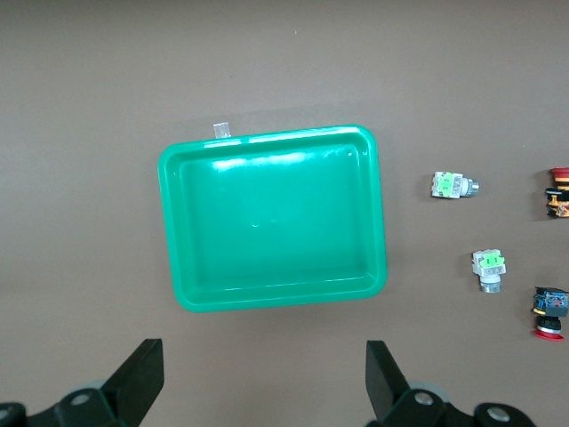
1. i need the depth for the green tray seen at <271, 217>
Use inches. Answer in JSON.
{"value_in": 21.9}
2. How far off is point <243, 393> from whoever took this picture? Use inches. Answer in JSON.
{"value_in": 23.6}
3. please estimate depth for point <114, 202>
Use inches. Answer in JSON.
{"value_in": 22.1}
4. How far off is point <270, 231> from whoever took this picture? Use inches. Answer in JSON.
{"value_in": 22.0}
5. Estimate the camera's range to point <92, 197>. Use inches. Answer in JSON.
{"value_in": 22.1}
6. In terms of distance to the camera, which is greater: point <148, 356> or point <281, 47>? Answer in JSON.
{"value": "point <281, 47>"}
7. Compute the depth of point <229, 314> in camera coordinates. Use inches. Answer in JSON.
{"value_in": 22.8}
